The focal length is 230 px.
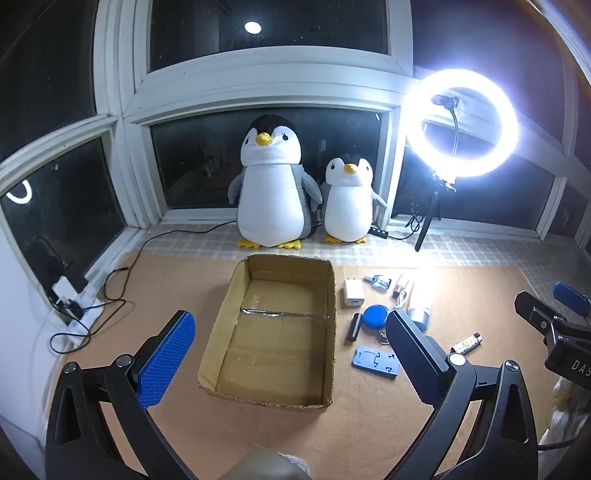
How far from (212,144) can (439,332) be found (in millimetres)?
690

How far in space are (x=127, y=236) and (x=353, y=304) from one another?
0.65 metres

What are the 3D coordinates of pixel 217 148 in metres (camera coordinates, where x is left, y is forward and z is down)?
(0.198, 0.553, -0.262)

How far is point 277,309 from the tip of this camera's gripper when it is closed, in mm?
274

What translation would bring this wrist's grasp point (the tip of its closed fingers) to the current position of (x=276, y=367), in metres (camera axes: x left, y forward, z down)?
(0.022, 0.175, 0.148)

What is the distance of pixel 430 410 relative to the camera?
226 mm

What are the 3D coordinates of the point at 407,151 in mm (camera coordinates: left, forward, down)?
(-296, 491, -240)

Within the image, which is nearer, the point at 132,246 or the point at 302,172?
the point at 302,172

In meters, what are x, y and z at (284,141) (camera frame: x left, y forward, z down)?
(0.014, 0.435, -0.213)

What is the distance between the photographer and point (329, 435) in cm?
22.2

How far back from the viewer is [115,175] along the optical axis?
493 mm

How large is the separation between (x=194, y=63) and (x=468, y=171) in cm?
67.9

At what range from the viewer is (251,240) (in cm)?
54.1

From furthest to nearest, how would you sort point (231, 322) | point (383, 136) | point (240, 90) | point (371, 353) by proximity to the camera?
1. point (383, 136)
2. point (240, 90)
3. point (231, 322)
4. point (371, 353)

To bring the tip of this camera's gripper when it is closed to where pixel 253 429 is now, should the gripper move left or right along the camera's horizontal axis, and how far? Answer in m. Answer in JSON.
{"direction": "left", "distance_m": 0.050}

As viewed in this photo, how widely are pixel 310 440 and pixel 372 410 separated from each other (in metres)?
0.10

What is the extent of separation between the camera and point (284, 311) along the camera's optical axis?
0.39 metres

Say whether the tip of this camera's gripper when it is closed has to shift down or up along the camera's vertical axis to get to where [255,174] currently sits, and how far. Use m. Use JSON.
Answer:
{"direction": "up", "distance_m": 0.186}

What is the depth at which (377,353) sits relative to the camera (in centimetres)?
31.7

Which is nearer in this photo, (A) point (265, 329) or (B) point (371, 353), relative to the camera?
(B) point (371, 353)

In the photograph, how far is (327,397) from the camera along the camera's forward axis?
230mm

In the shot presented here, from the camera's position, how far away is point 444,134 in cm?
44.7

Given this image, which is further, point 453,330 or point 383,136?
point 383,136

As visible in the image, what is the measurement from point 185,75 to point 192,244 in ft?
1.44

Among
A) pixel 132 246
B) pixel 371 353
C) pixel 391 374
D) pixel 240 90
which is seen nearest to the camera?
pixel 391 374

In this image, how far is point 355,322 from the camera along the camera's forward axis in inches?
14.16

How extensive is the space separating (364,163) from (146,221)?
655 mm
